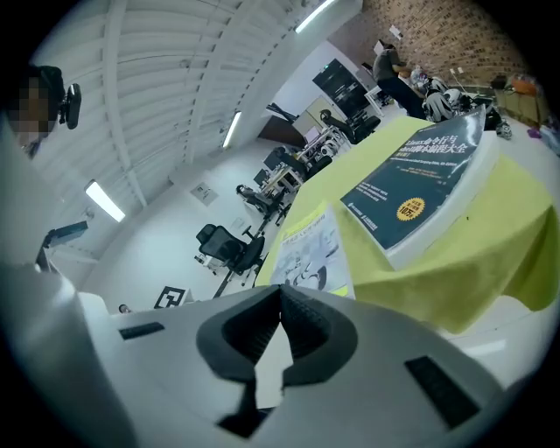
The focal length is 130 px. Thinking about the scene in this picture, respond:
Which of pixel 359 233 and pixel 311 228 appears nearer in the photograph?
pixel 359 233

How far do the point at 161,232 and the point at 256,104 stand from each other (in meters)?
4.494

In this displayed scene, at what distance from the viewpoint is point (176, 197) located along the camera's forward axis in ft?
9.353

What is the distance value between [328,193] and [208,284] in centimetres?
332.3

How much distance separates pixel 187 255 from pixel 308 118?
665.6cm

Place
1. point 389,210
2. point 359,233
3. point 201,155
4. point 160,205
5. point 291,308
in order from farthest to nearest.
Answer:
point 201,155
point 160,205
point 359,233
point 389,210
point 291,308

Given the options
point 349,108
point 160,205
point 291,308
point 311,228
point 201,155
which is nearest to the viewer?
point 291,308

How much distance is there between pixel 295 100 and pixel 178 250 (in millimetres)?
8075

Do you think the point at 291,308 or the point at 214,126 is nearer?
the point at 291,308

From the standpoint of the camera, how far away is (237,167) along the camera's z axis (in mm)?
4134

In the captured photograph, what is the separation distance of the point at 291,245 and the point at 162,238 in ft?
11.340

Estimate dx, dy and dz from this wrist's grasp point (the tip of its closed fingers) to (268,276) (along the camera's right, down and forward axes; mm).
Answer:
(-27, 100, 261)

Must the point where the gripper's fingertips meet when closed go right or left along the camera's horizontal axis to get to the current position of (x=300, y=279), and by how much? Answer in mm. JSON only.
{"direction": "right", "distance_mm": 45}

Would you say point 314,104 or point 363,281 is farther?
point 314,104

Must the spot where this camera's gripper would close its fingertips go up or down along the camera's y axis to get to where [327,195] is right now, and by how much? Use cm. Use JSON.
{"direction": "up", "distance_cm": 14.3}

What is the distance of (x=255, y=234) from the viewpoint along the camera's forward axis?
3711 millimetres

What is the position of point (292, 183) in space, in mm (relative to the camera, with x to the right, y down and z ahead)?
(402, -1276, 4129)

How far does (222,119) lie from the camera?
2.959 m

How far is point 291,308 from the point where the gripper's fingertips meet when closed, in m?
0.025

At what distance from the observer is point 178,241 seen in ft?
8.624

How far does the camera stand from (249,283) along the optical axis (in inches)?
87.19

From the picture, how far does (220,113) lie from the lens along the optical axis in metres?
2.673

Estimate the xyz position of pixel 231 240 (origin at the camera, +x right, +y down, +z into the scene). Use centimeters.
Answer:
(-76.1, 26.6, 199.8)

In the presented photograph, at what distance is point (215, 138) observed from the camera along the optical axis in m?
3.494

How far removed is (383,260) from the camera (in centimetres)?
15.0

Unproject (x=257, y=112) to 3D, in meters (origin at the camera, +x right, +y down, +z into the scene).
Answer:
(-0.744, -3.681, 3.625)

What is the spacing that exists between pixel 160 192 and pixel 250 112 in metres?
3.572
